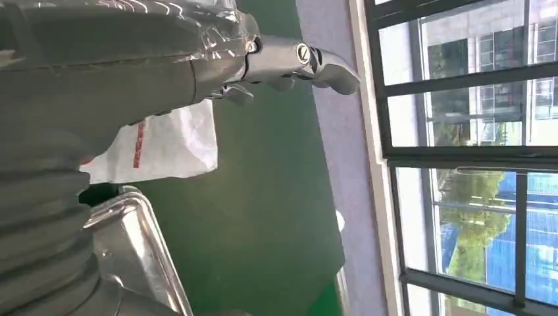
Between point (172, 164) and point (483, 261), the one closer to the camera is point (172, 164).
In this photo, of point (379, 43) and point (166, 270), the one closer to the camera is point (166, 270).
As the crow flies, point (166, 270) to point (172, 164) is 0.4 feet.
Seen from the camera, of point (397, 293) and point (256, 108) the further one is point (397, 293).
A string stretched from point (256, 108) to point (483, 261) would measure 9.6 feet.
The distance between the lens and point (389, 121) is 8.3 feet.
